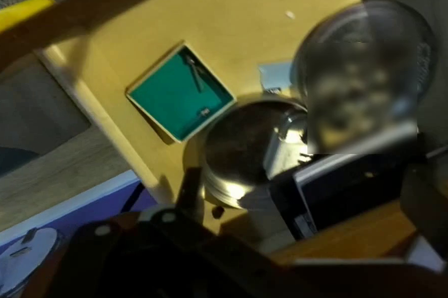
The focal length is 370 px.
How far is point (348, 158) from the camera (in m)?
0.364
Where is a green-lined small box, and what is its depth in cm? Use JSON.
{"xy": [178, 94], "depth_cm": 34.7}
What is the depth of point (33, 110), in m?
1.429
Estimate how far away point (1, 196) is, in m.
1.650
